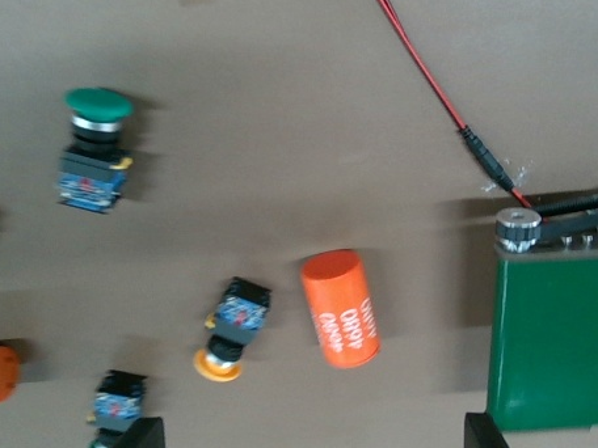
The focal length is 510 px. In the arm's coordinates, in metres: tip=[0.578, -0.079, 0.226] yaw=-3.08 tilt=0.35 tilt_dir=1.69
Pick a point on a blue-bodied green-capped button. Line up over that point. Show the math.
Blue-bodied green-capped button: pixel (93, 104)
Spot straight below the gripper: (327, 183)
Gap right in the image ≈ -0.146 m
Gap up in the image ≈ 0.066 m
Image right, in the arm's axes = (cos(yaw), sin(yaw)) = (cos(-3.08), sin(-3.08)) = (-0.998, -0.062)
Image up, in the arm's axes = (-sin(yaw), cos(yaw)) = (0.062, -0.998)
Move = gap right × image right + gap up × image up = -0.146 × (-0.998, -0.062) + 0.066 × (0.062, -0.998) = (0.150, -0.057) m
Goal = tip + move = (0.578, -0.079) + (0.150, -0.057) = (0.728, -0.136) m
Distance to move = √(0.150² + (-0.057)²) = 0.160 m
Lined up before moving (within 0.02 m)? 0.160 ≥ 0.02, so no
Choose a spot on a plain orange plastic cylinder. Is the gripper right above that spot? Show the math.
Plain orange plastic cylinder: pixel (333, 274)
Spot straight below the gripper: (327, 183)
Gap right in the image ≈ 0.003 m
Gap up in the image ≈ -0.056 m
Image right, in the arm's axes = (cos(yaw), sin(yaw)) = (cos(-3.08), sin(-3.08)) = (-0.998, -0.062)
Image up, in the arm's axes = (-sin(yaw), cos(yaw)) = (0.062, -0.998)
Move = gap right × image right + gap up × image up = 0.003 × (-0.998, -0.062) + (-0.056) × (0.062, -0.998) = (-0.006, 0.056) m
Goal = tip + move = (0.578, -0.079) + (-0.006, 0.056) = (0.572, -0.023) m
Distance to move = √((-0.006)² + 0.056²) = 0.056 m
Lined up (within 0.02 m)? 0.056 ≥ 0.02, so no
